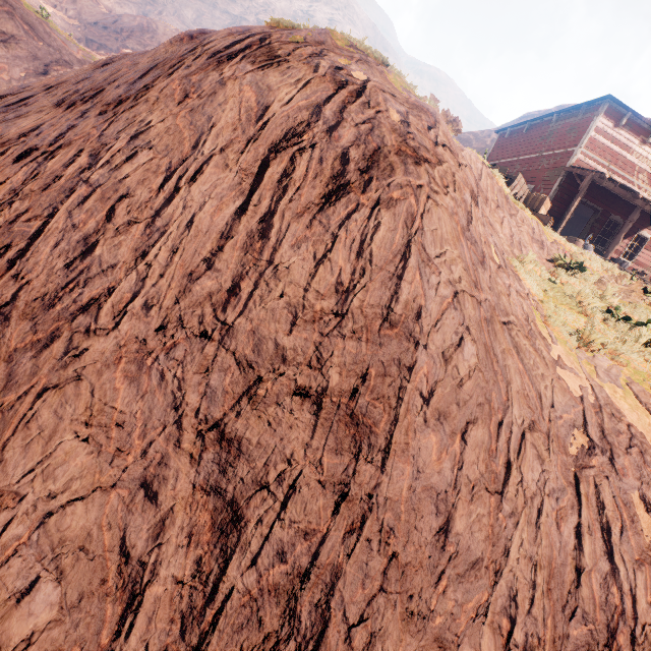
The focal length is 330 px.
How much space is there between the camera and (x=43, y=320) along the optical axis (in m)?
3.10

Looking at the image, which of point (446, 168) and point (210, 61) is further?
point (210, 61)

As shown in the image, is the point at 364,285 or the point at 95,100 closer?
the point at 364,285

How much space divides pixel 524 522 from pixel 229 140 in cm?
488

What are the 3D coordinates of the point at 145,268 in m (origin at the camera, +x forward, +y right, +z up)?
(3.26, -1.80, 0.57)

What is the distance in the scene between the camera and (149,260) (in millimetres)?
3281

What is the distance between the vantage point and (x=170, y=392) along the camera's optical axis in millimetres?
2861

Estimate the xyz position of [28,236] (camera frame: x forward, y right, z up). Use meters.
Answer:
(3.54, -3.23, 0.97)

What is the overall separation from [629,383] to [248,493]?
5.06 m

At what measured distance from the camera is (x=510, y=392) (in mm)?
3371

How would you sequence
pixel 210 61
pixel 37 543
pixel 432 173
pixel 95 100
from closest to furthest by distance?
pixel 37 543
pixel 432 173
pixel 210 61
pixel 95 100

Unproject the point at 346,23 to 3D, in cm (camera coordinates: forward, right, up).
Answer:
(7994, 512, 7407)

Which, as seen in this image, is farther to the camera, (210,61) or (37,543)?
(210,61)

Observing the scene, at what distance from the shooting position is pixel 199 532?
8.70ft

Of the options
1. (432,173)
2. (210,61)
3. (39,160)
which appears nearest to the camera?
(432,173)

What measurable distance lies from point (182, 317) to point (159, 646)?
256 cm

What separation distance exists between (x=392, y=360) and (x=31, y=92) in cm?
924

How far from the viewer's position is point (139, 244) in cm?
335

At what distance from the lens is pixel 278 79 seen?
4082 mm

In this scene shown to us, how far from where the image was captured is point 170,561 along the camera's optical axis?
2592mm

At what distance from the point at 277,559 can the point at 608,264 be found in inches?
503

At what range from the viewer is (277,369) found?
9.52 ft

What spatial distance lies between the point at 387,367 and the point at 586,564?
2508 millimetres
